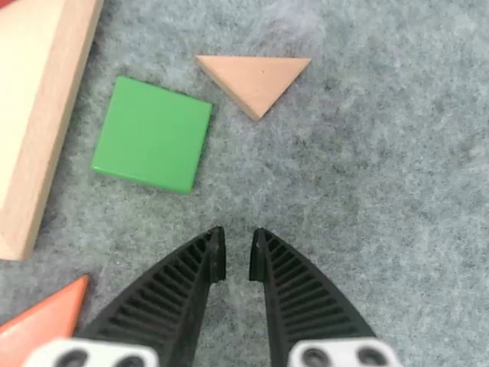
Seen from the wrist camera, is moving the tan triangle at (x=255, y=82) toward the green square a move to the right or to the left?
Left.

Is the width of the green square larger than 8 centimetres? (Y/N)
N.

